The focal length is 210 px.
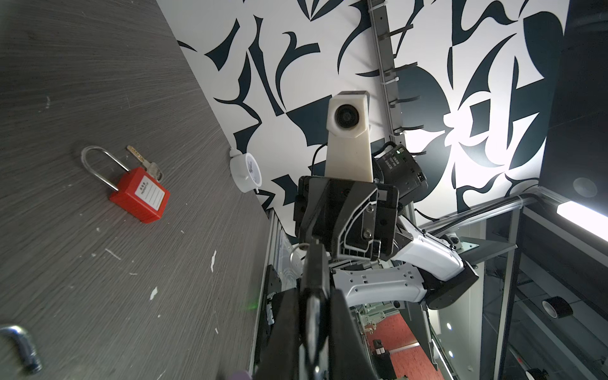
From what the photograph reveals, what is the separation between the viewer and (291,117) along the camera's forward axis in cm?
59.4

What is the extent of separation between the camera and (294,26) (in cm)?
50.8

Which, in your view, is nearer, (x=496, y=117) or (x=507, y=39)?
(x=507, y=39)

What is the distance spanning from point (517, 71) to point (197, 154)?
2.773 feet

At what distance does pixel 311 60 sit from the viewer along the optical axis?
1.774ft

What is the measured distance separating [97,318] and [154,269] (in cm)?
6.2

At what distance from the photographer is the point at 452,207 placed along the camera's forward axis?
768 mm

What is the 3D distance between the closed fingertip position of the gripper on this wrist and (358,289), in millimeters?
369

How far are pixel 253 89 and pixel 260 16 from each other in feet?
0.49

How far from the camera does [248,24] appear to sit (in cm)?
49.9

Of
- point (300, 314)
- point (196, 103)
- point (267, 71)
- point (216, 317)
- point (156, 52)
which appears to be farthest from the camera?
point (267, 71)

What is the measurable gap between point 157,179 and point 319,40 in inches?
18.21

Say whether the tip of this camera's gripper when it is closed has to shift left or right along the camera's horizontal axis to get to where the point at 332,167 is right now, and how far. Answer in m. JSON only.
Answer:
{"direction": "right", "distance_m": 0.022}

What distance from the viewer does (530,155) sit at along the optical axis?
0.71 meters

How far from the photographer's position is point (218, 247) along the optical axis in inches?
14.20

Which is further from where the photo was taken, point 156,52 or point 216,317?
point 156,52

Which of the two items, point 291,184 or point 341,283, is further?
point 291,184

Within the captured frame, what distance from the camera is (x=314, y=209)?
0.16m

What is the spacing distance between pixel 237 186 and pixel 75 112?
0.32m

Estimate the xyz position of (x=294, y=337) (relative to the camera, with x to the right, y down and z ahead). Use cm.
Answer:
(-0.6, 4.8, 7.0)

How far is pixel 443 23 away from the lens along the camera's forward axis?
20.83 inches

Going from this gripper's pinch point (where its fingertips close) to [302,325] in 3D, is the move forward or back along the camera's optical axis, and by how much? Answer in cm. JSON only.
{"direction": "back", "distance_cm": 2.0}

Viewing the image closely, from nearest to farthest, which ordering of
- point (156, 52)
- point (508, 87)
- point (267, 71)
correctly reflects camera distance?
point (156, 52), point (267, 71), point (508, 87)

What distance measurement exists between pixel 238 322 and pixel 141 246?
8.05 inches

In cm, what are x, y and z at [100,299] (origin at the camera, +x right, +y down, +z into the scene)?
(-17.7, 9.2, 17.8)

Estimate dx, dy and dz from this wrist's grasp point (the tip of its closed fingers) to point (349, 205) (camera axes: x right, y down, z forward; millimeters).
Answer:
(30, -34, 69)

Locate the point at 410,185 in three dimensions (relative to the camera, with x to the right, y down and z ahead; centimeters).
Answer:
(12.1, 0.4, 26.0)
